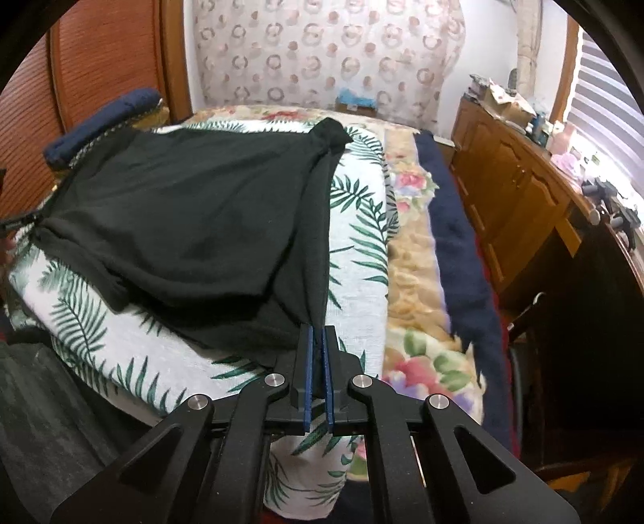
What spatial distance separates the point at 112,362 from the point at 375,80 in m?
2.234

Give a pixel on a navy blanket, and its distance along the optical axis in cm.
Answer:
[459, 241], 60.7 cm

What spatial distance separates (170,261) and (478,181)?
178.0cm

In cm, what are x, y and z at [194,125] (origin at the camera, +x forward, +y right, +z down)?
(43.0, -26.2, -31.0)

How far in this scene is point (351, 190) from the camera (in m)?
0.261

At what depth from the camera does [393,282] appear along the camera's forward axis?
50.5 cm

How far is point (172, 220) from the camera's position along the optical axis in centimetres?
19.6

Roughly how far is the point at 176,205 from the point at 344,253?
0.169m

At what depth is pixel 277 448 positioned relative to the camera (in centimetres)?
10.9

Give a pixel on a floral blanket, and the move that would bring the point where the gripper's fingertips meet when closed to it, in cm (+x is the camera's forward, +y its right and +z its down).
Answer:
(418, 282), offset (37.9, 22.5, -0.5)

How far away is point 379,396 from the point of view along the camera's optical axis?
6.9 cm

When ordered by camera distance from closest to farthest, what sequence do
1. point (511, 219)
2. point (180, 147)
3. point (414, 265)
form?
point (180, 147), point (414, 265), point (511, 219)

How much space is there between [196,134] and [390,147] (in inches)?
35.67

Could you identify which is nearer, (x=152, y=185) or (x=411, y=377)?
(x=152, y=185)

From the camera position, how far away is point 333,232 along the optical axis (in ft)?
0.715

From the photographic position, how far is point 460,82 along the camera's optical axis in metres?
1.359

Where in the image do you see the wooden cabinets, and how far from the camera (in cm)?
(511,181), 94.9 cm

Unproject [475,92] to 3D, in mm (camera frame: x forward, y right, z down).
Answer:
(1258, 1243, -1361)

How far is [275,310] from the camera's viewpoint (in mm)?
152

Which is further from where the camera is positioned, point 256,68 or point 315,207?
point 256,68
